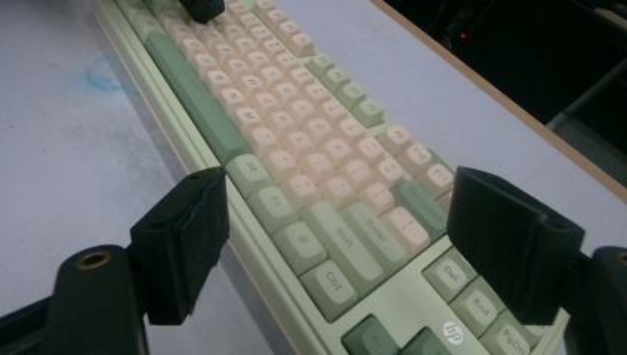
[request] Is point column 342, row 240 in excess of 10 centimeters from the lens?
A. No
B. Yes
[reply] B.
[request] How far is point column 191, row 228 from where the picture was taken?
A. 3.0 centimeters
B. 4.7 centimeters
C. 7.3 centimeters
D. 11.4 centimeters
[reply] C.
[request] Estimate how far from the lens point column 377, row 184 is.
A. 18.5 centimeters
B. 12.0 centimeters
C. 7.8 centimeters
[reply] A.
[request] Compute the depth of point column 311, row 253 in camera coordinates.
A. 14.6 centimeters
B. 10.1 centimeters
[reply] A.
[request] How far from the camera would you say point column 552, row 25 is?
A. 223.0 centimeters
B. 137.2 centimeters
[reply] B.
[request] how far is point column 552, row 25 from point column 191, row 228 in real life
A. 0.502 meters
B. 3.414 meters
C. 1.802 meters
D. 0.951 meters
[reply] C.
